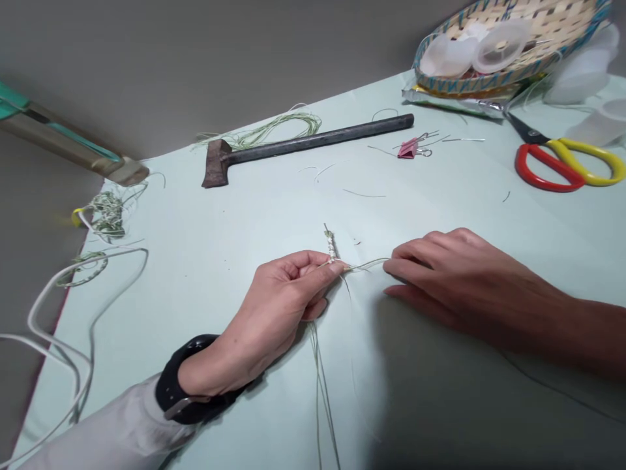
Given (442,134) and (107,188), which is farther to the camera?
(107,188)

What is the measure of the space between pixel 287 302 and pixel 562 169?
334mm

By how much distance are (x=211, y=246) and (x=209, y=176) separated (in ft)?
0.49

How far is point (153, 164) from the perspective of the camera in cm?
40.4

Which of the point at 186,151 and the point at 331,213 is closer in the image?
the point at 331,213

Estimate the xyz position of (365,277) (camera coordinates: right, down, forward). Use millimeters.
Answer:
(55, 57, 206)

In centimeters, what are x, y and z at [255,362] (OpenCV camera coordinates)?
(-3.8, 11.3, 14.1)

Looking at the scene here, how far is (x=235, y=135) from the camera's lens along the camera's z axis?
37.8cm

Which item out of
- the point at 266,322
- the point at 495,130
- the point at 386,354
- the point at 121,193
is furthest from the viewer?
the point at 121,193

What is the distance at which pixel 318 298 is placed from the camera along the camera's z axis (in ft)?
0.61

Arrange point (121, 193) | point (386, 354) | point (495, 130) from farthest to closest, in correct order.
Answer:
1. point (121, 193)
2. point (495, 130)
3. point (386, 354)

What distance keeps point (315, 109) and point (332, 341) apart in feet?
1.48

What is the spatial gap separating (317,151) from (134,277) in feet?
1.13

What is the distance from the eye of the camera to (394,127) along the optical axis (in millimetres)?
283

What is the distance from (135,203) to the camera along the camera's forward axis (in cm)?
36.2

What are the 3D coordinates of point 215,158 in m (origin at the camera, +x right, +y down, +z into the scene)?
(-0.151, -0.158, 0.331)

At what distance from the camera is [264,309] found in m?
0.14

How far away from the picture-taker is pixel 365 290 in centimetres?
20.0

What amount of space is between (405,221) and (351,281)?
10.8cm

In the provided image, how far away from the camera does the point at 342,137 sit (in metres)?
0.30

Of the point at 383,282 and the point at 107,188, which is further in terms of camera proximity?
the point at 107,188

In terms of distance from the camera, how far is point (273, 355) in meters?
0.15

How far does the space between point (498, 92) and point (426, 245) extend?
0.31 meters
